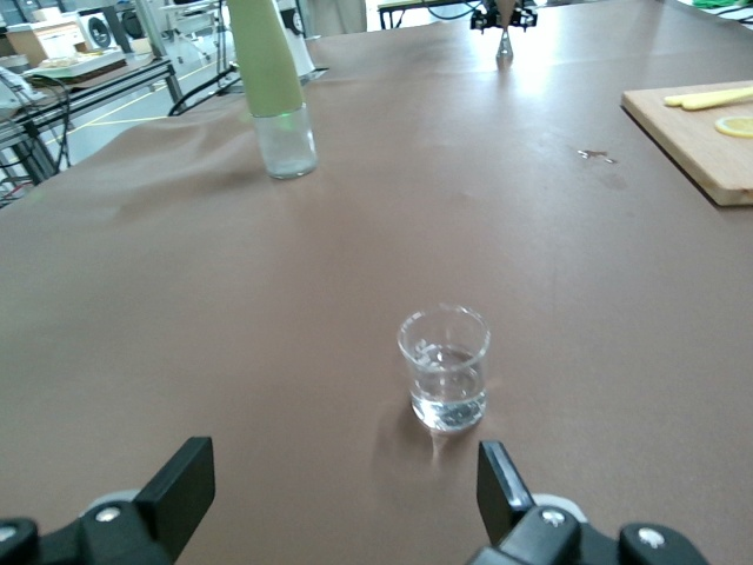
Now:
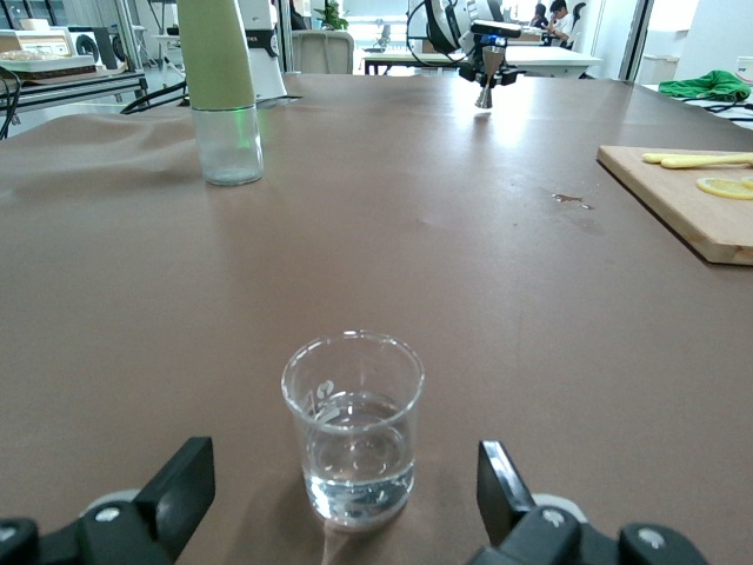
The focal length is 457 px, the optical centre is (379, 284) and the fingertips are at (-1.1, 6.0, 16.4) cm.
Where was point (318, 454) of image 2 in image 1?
[422, 385]
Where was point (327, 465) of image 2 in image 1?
[427, 392]
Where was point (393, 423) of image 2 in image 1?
[469, 364]
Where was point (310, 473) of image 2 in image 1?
[419, 396]
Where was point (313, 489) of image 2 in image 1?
[422, 406]
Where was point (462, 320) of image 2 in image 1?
[508, 282]
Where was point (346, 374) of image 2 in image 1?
[436, 333]
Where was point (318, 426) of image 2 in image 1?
[421, 367]
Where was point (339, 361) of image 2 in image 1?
[431, 326]
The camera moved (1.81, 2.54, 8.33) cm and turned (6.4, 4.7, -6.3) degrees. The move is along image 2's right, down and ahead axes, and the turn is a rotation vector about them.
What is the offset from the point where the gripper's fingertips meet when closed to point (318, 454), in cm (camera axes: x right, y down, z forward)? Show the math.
Match in image 1: (422, 385)
Lens distortion: small
With the camera's turn undone = (422, 385) rotated by (-6.4, -4.7, 6.3) degrees = (371, 442)
Shift in x = 371 - 318 = 53 px
Pixels from centre = 371 - 379 = -8 px
Depth = (focal length · move right - pixels from centre · move ahead) / shift = (457 · 1.81 - (-8) · 8.33) / 53 = (827.17 - (-66.64)) / 53 = 893.81 / 53 = 16.9 cm
Right of the camera = (x - centre x) · depth / focal length = (318 - 379) · 16.9 / 457 = -2.3 cm
Down from the camera = (y - centre y) · depth / focal length = (454 - 284) · 16.9 / 457 = 6.3 cm
From the fingertips = (right, down, depth) - fingertips = (-2.3, 6.3, 16.9) - (-1.1, 6.0, 16.4) = (-1.2, 0.3, 0.5) cm
Between the fingers? yes
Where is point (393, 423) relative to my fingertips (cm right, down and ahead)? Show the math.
Match in image 1: (469, 364)
Lens distortion: small
With the camera's turn undone = (469, 364) rotated by (-6.4, -4.7, 6.3) degrees = (420, 424)
Shift in x = 420 - 393 = 27 px
Pixels from centre = 420 - 379 = 41 px
Depth = (focal length · move right - pixels from centre · move ahead) / shift = (457 · 1.81 - 41 · 8.33) / 27 = (827.17 - 341.53) / 27 = 485.64 / 27 = 18.0 cm
Right of the camera = (x - centre x) · depth / focal length = (393 - 379) · 18.0 / 457 = 0.6 cm
Down from the camera = (y - centre y) · depth / focal length = (423 - 284) · 18.0 / 457 = 5.5 cm
From the fingertips = (right, down, depth) - fingertips = (0.6, 5.5, 18.0) - (-1.1, 6.0, 16.4) = (1.7, -0.5, 1.6) cm
Between the fingers? no
